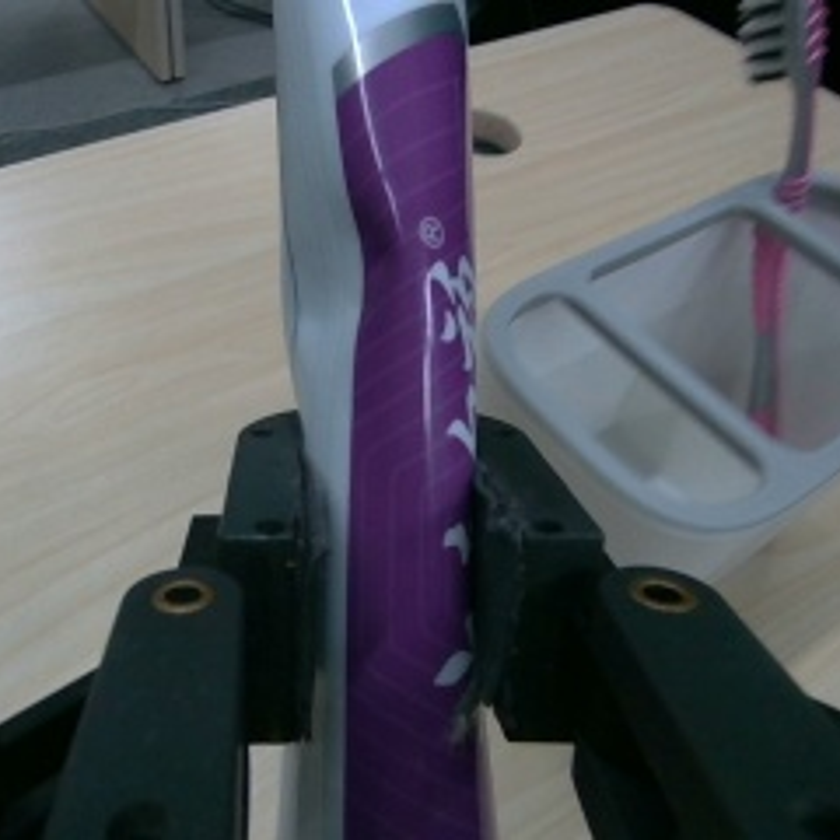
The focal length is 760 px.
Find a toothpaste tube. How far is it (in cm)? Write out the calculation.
Location: (397, 435)
Opposite edges: (302, 420), (474, 419)
Span in the image = sqrt((474 - 302)**2 + (420 - 419)**2) = 172 px
Actual span ~ 2.1 cm
Distance = focal length * actual span / span in the image = 760 * 2.1 / 172 = 9.3 cm
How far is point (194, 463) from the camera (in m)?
0.285
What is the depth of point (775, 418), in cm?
24.2
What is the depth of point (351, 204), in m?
0.086
